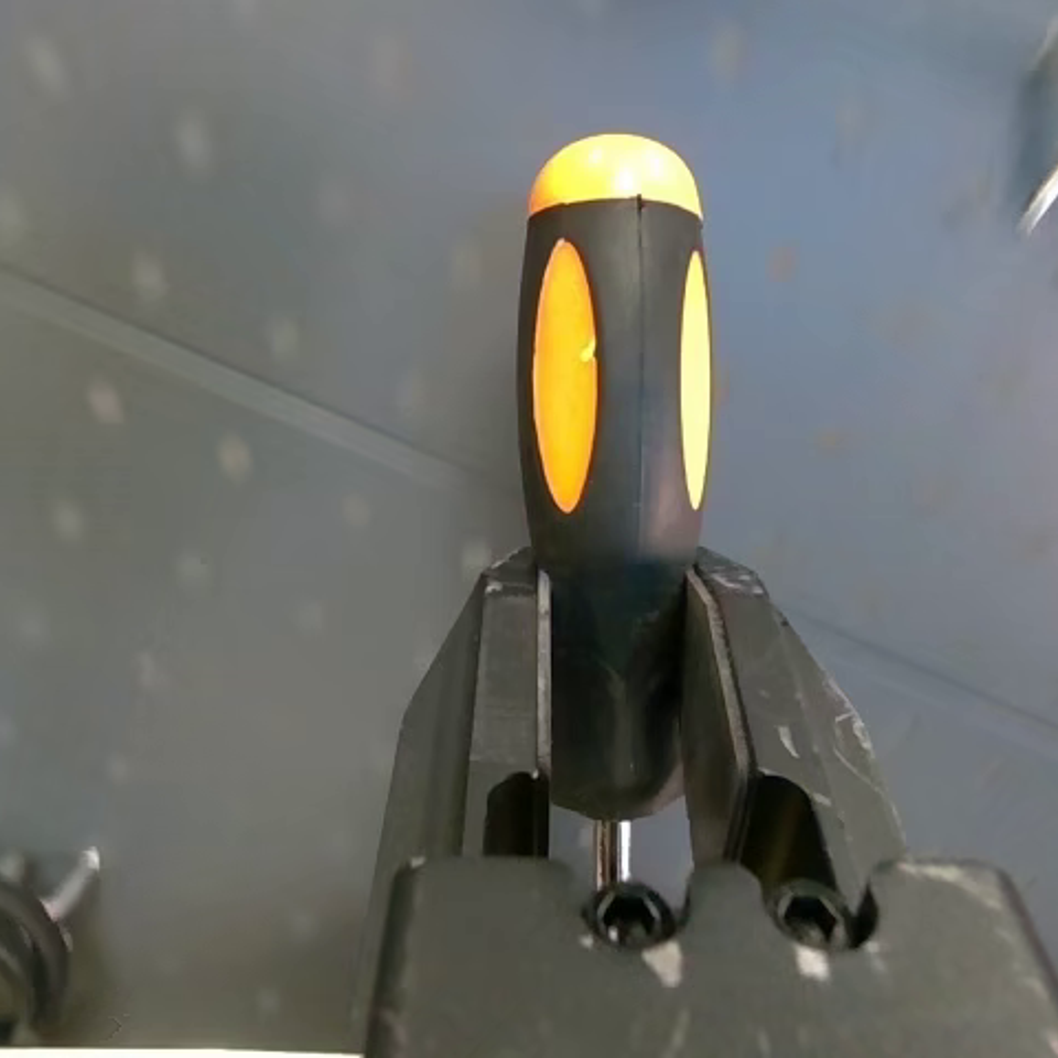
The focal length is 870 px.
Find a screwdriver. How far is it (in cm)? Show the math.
Location: (611, 477)
Edge pixels: (614, 135), (614, 818)
Apparent size = 818 - 135 = 683 px
Actual size ≈ 9.0 cm
Depth = focal length * actual size / apparent size = 870 * 9.0 / 683 = 11.5 cm
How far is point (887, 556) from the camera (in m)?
0.178
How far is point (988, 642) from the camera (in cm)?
18.6
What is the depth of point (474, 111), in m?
0.147
